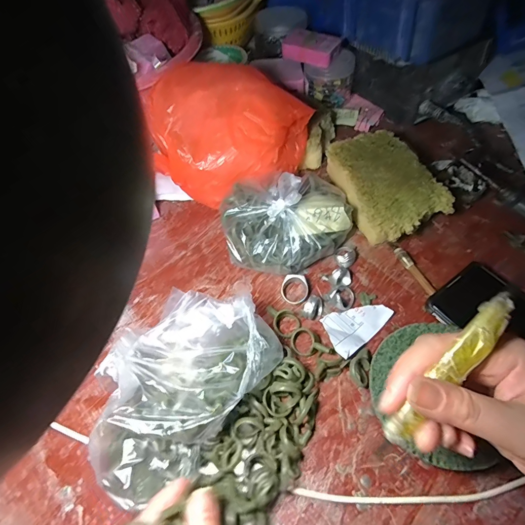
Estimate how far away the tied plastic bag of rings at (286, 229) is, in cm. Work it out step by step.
Edge pixels: (220, 221), (352, 221)
Actual size ≈ 13.8 cm
Size in pixels = 352 - 220 = 132 px
Focal length ≈ 360 px
Distance = focal length × actual size / size in pixels = 360 × 13.8 / 132 = 37.6 cm
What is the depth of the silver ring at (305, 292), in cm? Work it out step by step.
Edge pixels: (295, 274), (295, 305)
Actual size ≈ 3.1 cm
Size in pixels = 305 - 274 = 31 px
Distance = focal length × actual size / size in pixels = 360 × 3.1 / 31 = 36.0 cm
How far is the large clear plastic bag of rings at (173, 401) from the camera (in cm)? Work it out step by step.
Edge pixels: (246, 291), (99, 485)
Actual size ≈ 19.6 cm
Size in pixels = √((246 - 99)² + (485 - 291)²) = 243 px
Distance = focal length × actual size / size in pixels = 360 × 19.6 / 243 = 29.0 cm
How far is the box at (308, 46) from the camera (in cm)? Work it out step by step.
Edge pixels: (282, 40), (335, 52)
Actual size ≈ 7.4 cm
Size in pixels = √((335 - 282)² + (52 - 40)²) = 54 px
Distance = focal length × actual size / size in pixels = 360 × 7.4 / 54 = 49.3 cm
